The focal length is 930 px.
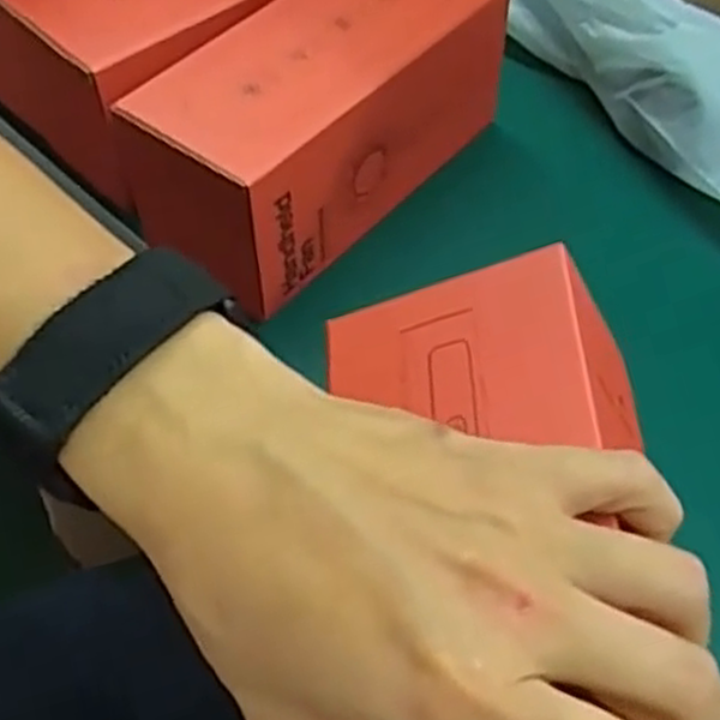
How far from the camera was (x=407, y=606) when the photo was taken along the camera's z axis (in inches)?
7.62

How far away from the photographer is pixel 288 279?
0.41 meters

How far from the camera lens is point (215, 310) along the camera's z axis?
22.8cm

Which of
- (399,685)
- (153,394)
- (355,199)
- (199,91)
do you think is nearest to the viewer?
(399,685)

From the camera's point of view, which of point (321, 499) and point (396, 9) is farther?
point (396, 9)

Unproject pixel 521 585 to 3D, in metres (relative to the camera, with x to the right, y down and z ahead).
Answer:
(0.035, 0.048, 0.198)

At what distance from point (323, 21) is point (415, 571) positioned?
29.4 cm

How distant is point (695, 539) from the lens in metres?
0.40

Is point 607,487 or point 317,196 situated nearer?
point 607,487

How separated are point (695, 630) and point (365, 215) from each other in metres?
0.28

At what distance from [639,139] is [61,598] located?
0.39 meters

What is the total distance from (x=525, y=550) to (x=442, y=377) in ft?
0.29

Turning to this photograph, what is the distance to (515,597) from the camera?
19.5 cm

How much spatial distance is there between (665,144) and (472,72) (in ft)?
0.34

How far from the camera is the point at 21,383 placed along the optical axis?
207 millimetres

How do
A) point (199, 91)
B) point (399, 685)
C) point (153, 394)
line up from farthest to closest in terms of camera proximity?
point (199, 91), point (153, 394), point (399, 685)

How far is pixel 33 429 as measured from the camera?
0.21 m

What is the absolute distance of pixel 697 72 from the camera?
433 millimetres

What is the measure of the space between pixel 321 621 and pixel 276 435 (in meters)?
0.04

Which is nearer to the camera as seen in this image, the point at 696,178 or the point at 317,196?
the point at 317,196

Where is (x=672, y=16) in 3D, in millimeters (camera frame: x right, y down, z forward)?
(152, -167, 447)

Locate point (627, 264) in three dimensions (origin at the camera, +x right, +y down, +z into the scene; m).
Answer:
(0.134, -0.048, 0.460)

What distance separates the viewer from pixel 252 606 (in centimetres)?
19.9
